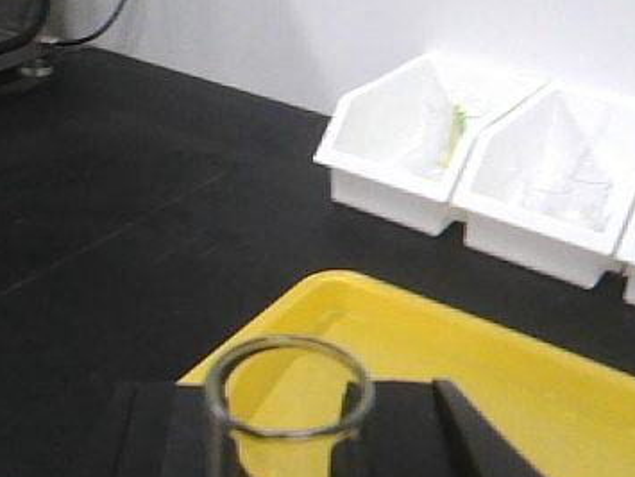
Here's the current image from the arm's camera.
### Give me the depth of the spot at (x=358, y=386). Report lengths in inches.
4.4 inches

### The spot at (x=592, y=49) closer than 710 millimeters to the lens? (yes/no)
No

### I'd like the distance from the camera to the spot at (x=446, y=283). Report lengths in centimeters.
83.6 centimeters

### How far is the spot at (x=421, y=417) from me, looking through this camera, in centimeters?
10.8 centimeters

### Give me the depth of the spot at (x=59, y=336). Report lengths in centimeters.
73.1 centimeters

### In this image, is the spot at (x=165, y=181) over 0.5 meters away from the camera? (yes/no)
Yes

